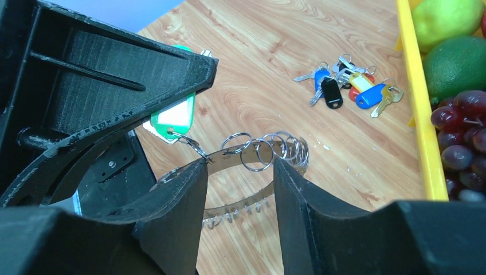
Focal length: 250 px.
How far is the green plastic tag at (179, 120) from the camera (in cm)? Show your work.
Physical span ≈ 1.5 cm
Endpoints: (172, 106), (185, 133)
Span in the image = √((185 - 172)² + (133 - 106)²) = 30 px
Distance from the camera = focal length × physical span / span in the image = 250 × 1.5 / 30 = 12.5 cm
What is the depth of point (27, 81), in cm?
10.8
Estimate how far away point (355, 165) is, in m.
0.287
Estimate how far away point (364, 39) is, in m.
0.377
